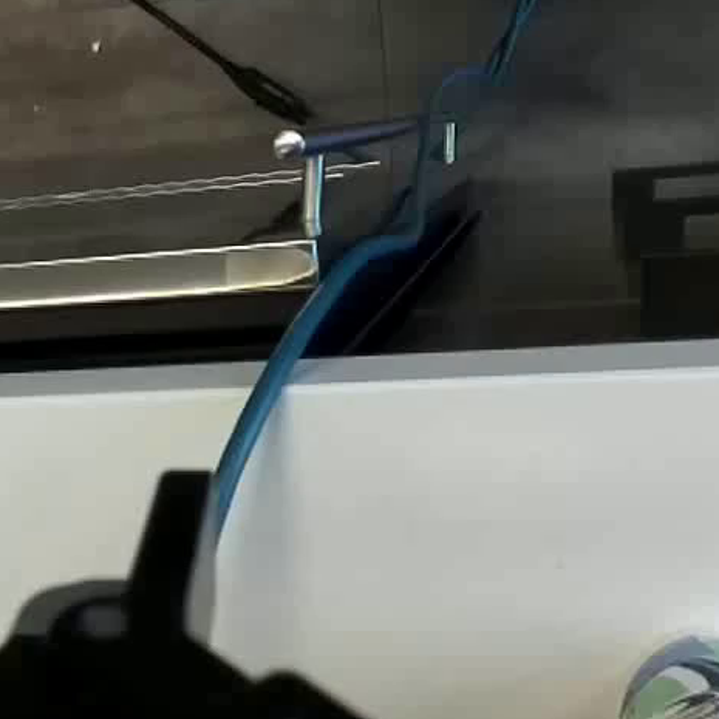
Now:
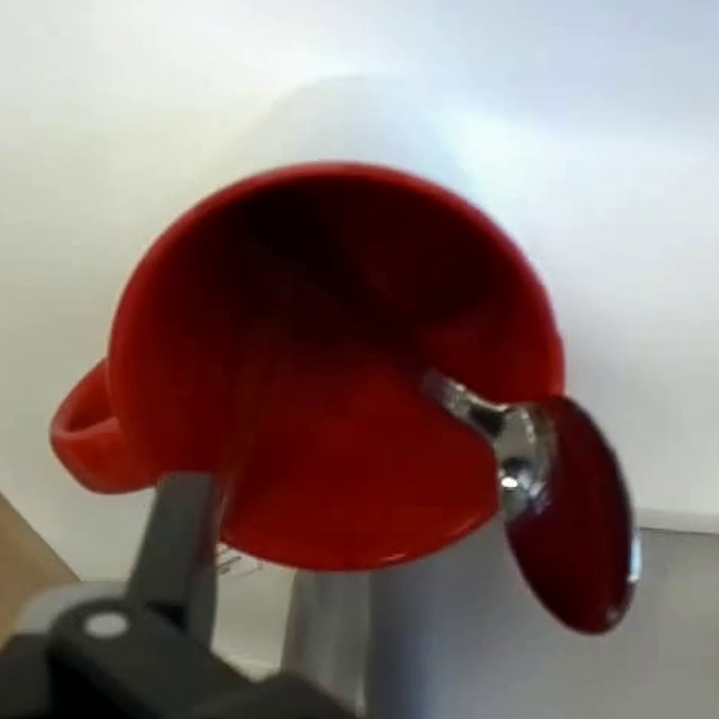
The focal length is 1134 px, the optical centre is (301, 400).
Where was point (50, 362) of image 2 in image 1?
out of view
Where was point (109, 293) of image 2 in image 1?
out of view
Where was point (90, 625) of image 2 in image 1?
on the gripper
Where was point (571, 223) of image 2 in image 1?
out of view
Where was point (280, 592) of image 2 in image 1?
out of view
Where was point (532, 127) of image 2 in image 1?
out of view
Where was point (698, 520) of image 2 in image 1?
out of view
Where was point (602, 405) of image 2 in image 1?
out of view
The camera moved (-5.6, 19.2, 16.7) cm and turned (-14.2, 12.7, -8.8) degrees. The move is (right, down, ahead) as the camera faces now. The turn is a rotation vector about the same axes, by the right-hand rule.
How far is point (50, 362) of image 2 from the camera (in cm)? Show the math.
Match in image 1: out of view, so can't triangulate
Depth ≈ 35.3 cm
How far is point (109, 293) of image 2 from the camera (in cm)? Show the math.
Match in image 1: out of view, so can't triangulate
Depth ≈ 34.0 cm
